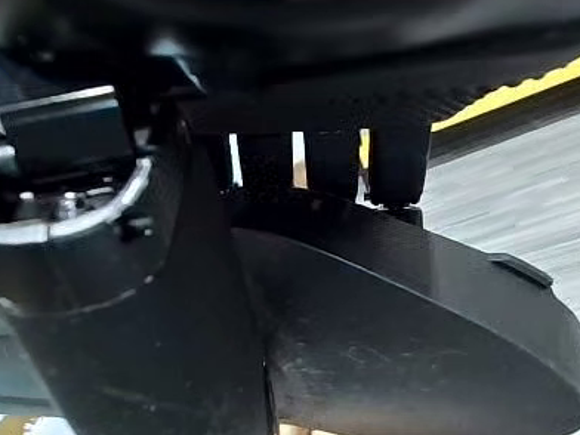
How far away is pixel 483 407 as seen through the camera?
10.7cm

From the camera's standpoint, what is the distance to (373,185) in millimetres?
136

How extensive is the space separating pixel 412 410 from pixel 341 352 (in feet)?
0.086

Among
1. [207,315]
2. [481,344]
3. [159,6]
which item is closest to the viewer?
[159,6]

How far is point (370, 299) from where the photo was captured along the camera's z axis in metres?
0.093

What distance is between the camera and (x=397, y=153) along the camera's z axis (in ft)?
0.419

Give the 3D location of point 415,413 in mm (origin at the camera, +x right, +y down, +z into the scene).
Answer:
(30, 48, 108)

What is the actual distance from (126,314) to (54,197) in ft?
0.062

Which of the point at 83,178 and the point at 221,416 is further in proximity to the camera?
the point at 221,416

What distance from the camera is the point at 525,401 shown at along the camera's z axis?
0.347 feet

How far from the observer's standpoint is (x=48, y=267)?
0.057 meters

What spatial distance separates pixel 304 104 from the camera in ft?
0.224

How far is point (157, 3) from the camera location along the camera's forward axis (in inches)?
1.95

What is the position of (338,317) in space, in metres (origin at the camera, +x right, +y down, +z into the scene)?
(0.010, 0.021, 0.095)

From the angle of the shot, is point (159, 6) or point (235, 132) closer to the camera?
point (159, 6)

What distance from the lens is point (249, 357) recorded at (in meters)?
0.085

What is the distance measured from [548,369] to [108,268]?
97mm

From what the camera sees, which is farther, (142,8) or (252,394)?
(252,394)

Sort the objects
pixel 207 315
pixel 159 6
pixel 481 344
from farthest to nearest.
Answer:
pixel 481 344 → pixel 207 315 → pixel 159 6

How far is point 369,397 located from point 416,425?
0.056 feet

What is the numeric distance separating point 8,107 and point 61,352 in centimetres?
3.5

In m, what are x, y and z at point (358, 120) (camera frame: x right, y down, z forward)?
(0.012, -0.017, 0.078)
